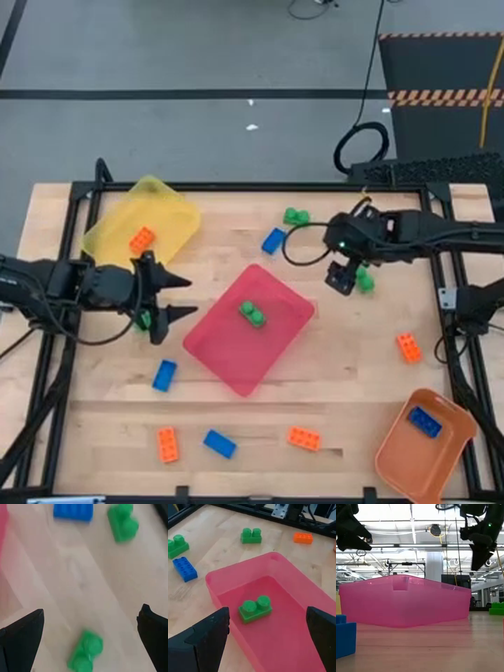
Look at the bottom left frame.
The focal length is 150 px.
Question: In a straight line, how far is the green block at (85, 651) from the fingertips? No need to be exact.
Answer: I'd put it at 13 cm.

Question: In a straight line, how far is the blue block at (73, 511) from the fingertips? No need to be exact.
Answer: I'd put it at 19 cm.

